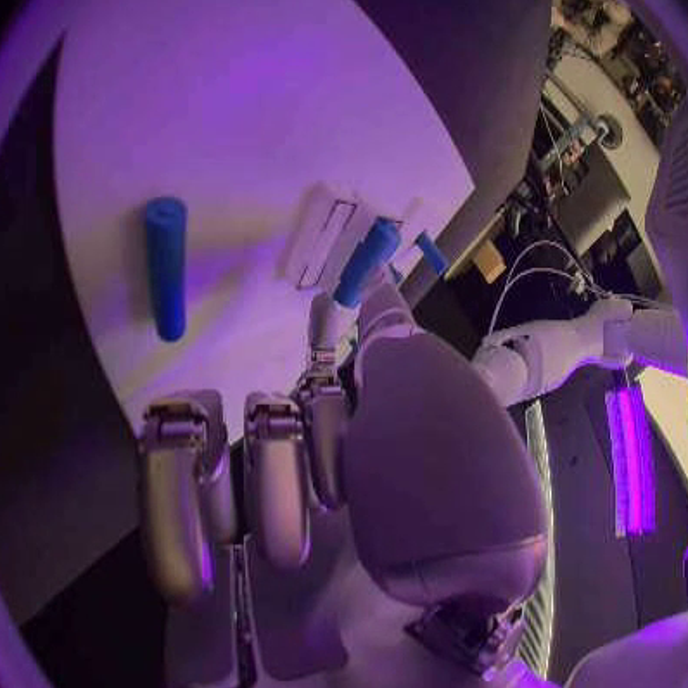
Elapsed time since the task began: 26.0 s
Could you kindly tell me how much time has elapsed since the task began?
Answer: 26.0 s
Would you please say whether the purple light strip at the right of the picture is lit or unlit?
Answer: Lit
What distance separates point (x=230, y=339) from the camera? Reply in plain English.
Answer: Estimated at 15.3 cm.
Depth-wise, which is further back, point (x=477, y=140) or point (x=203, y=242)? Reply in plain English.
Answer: Point (x=477, y=140) is further away.
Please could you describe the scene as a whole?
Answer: A robotic hand with metallic fingers reaches over a pale tabletop bathed in purple light, where there are several blue pieces and a white object with dark outlines. Another pale robotic arm or hand is visible on the right, with cables and a cluttered work area behind it.
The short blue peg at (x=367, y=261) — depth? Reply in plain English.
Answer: It's roughly 15.3 cm from the lens.
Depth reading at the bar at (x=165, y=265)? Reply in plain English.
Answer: Close to 6.5 cm.
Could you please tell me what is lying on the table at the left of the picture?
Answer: A blue cylinder
